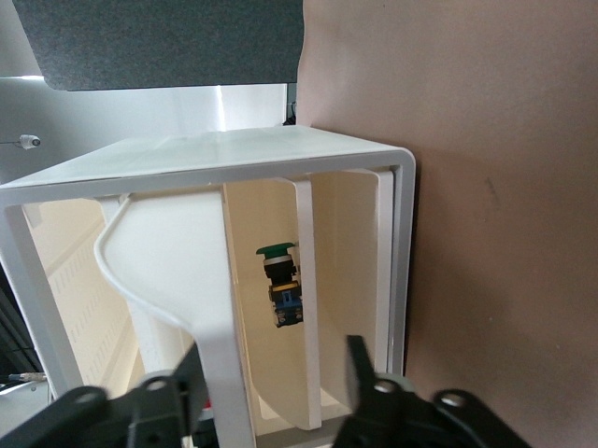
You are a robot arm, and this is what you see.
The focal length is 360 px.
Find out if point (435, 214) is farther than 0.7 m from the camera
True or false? false
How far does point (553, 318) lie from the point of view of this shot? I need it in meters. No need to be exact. From where the picture was taken, point (553, 318) is about 0.17 m away.
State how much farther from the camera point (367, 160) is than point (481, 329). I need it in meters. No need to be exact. In this image, point (367, 160) is behind point (481, 329) by roughly 0.04 m.
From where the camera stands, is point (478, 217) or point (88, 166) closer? Looking at point (478, 217) and point (88, 166), what sits nearer the lens is point (478, 217).
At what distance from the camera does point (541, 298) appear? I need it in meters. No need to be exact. Point (541, 298) sits 0.18 m from the camera.
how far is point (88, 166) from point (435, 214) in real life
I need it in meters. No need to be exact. The direct distance between point (435, 214) and point (88, 166) works out to 0.26 m.
